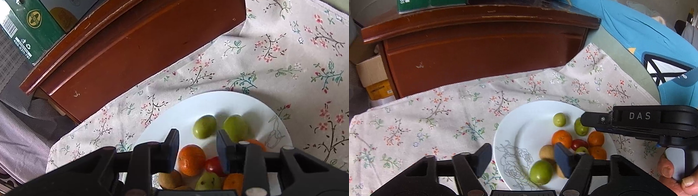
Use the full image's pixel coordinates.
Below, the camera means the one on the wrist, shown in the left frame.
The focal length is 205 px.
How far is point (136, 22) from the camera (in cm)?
29.0
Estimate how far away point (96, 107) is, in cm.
38.2
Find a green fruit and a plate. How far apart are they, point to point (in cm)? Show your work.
Green fruit: at (204, 126), depth ≈ 23.5 cm
Plate: at (165, 121), depth ≈ 27.6 cm
Offset in the image plane ≈ 5.1 cm
Depth offset = 27.6 − 23.5 = 4.1 cm
Total distance = √(offset in the image plane² + depth offset²) = √(5.1² + 4.1²) = 6.5 cm
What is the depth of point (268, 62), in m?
0.270
